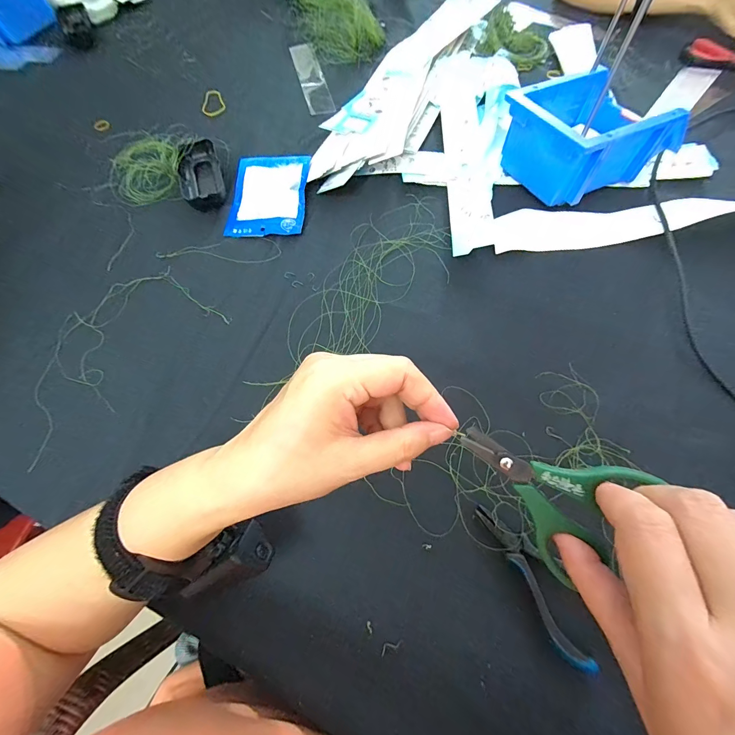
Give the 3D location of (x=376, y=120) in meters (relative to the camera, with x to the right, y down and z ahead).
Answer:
(0.012, -0.327, 0.434)

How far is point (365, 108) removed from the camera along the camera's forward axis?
17.39 inches

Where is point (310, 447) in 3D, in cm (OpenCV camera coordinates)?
(-2.9, 4.0, 16.3)

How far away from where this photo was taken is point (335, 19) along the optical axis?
0.56 metres

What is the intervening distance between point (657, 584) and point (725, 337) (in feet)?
1.14

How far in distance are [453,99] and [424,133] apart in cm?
6.4

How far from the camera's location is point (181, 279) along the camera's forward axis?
14.84 inches

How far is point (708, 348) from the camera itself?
323mm

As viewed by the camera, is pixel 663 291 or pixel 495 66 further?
pixel 495 66

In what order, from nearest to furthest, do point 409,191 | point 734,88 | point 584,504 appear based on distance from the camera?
1. point 584,504
2. point 409,191
3. point 734,88

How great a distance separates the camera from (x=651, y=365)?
32.6 centimetres

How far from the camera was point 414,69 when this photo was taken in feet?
1.58

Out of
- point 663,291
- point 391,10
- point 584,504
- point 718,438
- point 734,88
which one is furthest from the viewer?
point 391,10

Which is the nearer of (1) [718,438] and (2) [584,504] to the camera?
(2) [584,504]

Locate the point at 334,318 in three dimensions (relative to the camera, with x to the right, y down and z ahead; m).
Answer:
(-0.036, -0.054, 0.357)

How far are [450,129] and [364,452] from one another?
0.47m

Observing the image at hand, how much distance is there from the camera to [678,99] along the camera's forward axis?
0.47 meters

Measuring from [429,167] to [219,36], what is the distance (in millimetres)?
502

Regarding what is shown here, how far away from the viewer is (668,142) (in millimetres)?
376

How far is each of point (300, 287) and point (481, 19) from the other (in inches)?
21.26

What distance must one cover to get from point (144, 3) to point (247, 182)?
536 mm

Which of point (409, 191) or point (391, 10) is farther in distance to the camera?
point (391, 10)

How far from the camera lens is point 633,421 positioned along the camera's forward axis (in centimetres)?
31.0
